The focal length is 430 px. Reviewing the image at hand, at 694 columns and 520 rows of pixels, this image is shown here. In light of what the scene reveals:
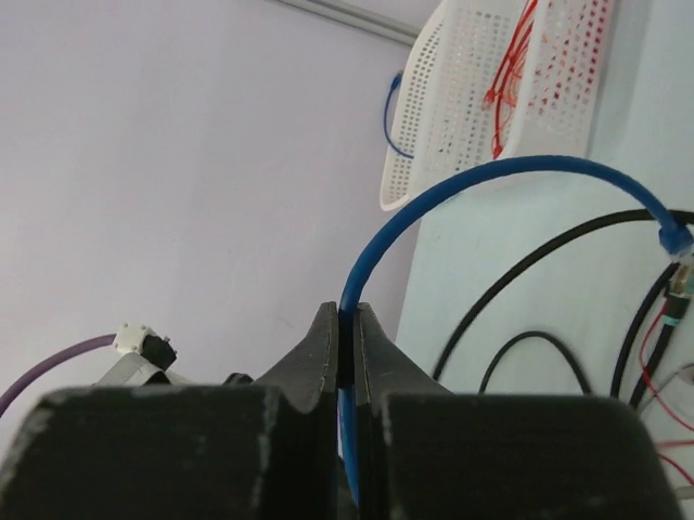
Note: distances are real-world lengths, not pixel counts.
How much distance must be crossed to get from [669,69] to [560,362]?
0.872 feet

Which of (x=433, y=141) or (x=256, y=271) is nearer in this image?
(x=433, y=141)

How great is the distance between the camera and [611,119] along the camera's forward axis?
1.301 feet

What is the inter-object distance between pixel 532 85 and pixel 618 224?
0.141 m

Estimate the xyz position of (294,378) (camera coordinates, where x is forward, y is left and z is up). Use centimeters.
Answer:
(8.1, 1.1, -2.2)

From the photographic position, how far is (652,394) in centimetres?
30.1

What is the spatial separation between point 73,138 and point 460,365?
0.747 meters

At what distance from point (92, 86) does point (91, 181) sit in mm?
168

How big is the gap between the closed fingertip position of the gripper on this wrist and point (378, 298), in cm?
71.9

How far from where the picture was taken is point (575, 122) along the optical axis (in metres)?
0.398

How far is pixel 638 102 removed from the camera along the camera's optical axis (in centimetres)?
36.9

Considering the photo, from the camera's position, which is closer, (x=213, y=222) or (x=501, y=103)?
(x=501, y=103)

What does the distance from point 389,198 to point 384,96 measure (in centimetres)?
21.9

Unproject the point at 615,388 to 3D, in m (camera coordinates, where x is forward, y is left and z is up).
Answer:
(0.324, -0.204, -0.097)

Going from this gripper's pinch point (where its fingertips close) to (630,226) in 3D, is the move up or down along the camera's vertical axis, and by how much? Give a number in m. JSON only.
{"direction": "up", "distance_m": 0.047}

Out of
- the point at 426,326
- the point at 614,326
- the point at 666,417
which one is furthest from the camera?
the point at 426,326

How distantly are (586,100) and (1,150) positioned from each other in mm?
876

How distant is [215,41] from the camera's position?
78.4 cm

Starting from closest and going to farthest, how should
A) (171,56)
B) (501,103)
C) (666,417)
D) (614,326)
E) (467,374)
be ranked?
1. (666,417)
2. (614,326)
3. (467,374)
4. (501,103)
5. (171,56)

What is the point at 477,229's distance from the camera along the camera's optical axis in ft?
1.978

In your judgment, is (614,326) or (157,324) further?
(157,324)

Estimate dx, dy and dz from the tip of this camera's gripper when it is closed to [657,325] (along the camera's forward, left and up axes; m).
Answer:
(0.158, -0.226, -0.029)

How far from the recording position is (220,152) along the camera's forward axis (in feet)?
2.602

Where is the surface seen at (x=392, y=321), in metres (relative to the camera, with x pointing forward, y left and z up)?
(0.868, -0.082, -0.120)

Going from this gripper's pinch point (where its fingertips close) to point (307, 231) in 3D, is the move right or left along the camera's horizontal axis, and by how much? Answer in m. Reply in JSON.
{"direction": "left", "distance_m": 0.086}

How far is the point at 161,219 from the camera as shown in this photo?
0.773 metres

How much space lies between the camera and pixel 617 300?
0.348m
